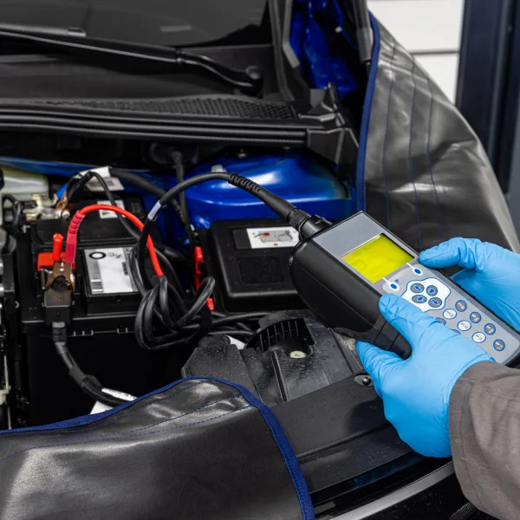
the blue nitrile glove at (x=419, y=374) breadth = 9cm
